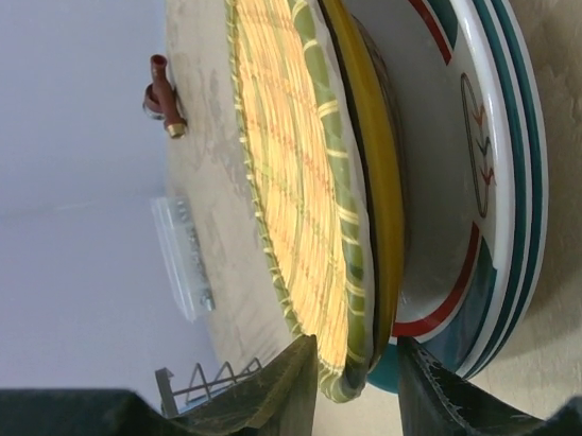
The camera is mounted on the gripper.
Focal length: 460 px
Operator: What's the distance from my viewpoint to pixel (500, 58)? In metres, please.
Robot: Roughly 0.105 metres
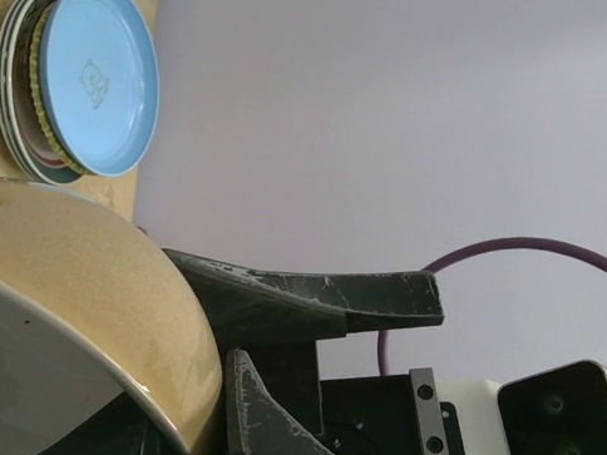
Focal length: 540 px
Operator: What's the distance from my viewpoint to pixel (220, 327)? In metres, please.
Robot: Roughly 0.183 metres
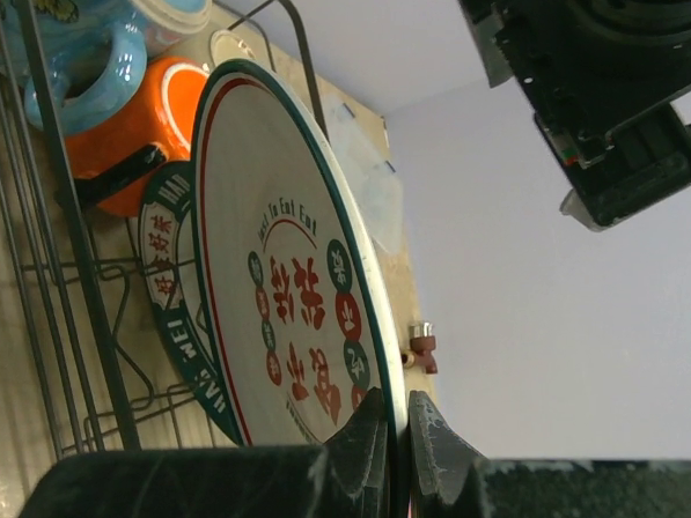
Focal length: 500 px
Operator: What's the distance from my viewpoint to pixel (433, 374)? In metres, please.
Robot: Roughly 0.771 metres
